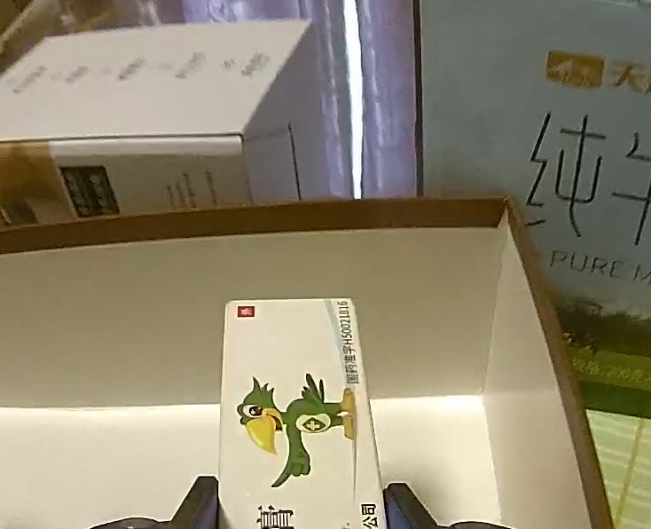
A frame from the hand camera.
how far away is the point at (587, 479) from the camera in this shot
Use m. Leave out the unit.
0.160
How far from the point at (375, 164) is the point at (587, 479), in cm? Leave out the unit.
128.9
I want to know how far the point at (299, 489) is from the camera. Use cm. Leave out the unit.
13.2
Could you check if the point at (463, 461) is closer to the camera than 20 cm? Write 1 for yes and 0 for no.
0
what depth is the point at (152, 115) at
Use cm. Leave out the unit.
28.5
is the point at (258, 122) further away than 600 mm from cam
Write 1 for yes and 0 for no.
0
